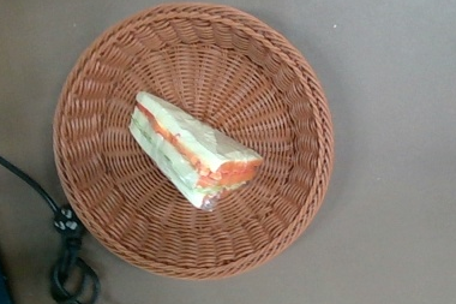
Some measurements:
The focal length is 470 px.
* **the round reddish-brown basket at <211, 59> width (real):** 0.289m.
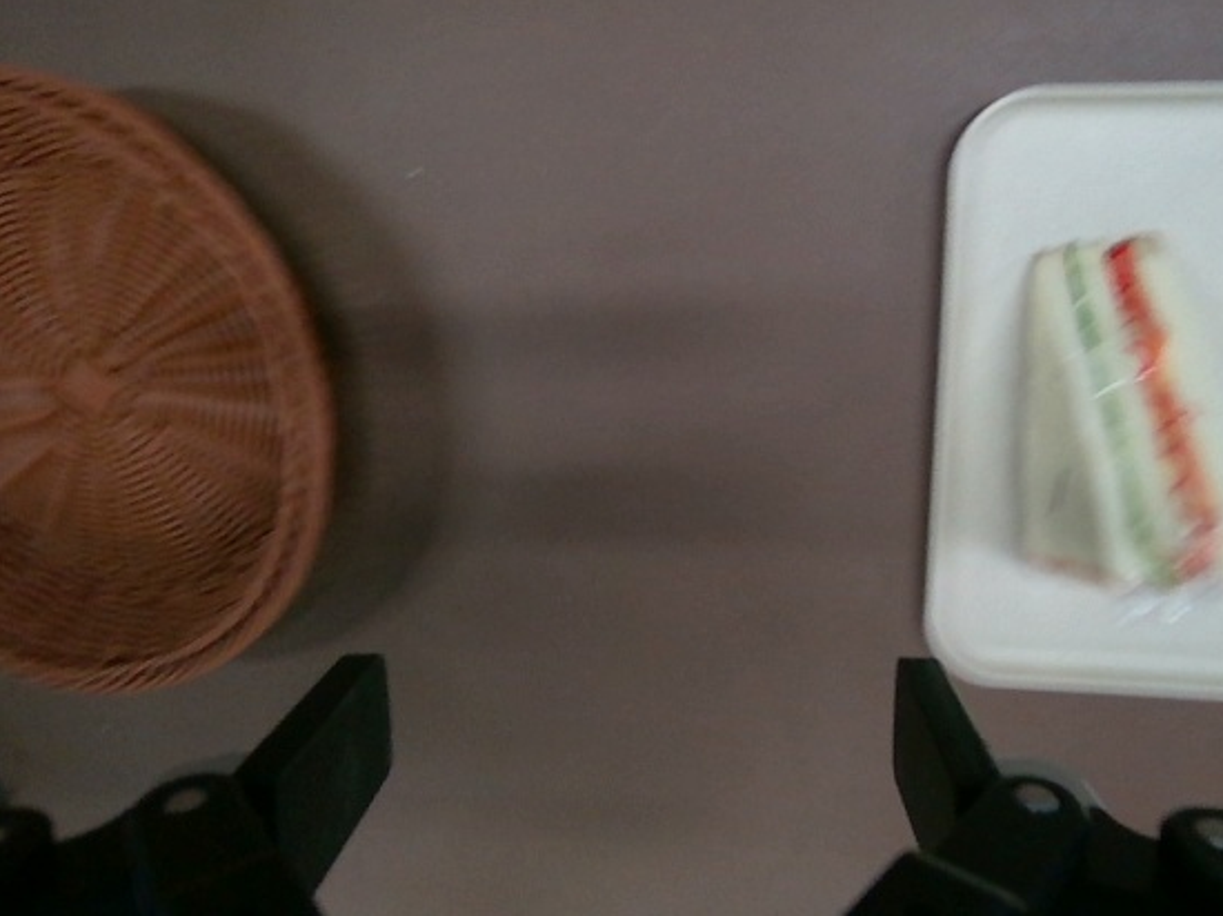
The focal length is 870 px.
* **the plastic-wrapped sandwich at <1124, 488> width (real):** 0.073m.
